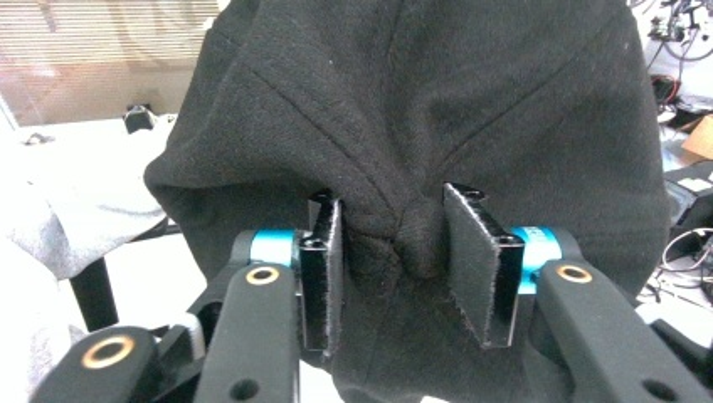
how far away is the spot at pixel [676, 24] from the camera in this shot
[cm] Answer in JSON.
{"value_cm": 237.0}
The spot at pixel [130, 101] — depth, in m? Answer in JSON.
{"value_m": 2.597}
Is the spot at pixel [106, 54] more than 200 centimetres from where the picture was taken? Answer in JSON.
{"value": true}
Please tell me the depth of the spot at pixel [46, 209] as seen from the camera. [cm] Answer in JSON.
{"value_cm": 50.8}
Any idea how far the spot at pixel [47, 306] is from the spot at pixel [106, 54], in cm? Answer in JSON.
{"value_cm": 266.5}
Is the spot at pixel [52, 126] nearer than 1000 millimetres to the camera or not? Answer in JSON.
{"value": false}
